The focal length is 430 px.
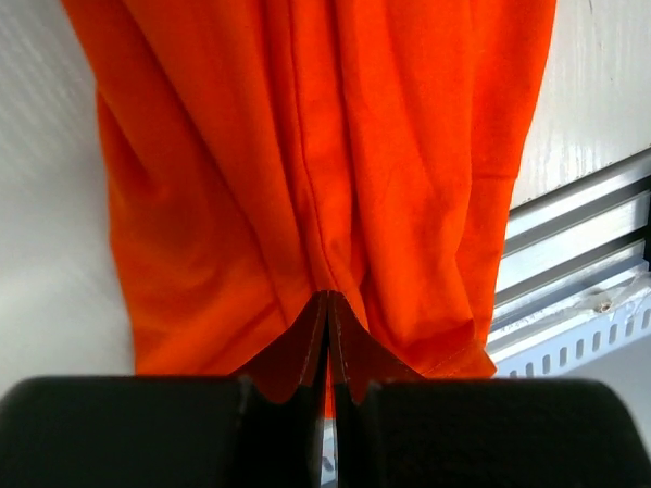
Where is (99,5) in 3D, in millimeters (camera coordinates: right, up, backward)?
(-57, 60, -109)

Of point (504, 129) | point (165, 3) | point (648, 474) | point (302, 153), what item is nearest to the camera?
point (648, 474)

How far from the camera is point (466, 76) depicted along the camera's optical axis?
137mm

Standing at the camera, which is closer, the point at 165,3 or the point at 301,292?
the point at 165,3

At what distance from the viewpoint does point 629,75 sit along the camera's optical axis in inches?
6.58

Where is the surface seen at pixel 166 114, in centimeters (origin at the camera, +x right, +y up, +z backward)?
(-4.6, 3.8, -12.5)

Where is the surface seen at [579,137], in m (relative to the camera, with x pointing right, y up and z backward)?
(0.107, 0.045, -0.177)

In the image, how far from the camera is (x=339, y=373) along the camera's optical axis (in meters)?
0.079

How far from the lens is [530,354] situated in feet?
0.782

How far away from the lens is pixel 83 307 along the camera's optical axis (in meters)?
0.161

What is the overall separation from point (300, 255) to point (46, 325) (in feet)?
0.330

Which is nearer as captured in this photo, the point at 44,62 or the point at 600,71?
the point at 44,62

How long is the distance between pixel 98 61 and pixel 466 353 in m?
0.177

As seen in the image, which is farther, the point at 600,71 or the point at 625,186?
the point at 625,186

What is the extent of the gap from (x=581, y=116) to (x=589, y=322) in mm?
123

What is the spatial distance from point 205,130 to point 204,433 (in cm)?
11.0

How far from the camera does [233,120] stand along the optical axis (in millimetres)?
125

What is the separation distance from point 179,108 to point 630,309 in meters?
0.257

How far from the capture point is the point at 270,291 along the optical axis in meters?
0.168

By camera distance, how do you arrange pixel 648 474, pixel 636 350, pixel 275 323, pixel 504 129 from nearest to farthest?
pixel 648 474, pixel 504 129, pixel 275 323, pixel 636 350

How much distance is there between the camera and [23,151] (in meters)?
0.129

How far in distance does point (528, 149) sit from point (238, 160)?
4.67 inches

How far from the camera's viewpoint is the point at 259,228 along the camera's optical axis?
0.147 m
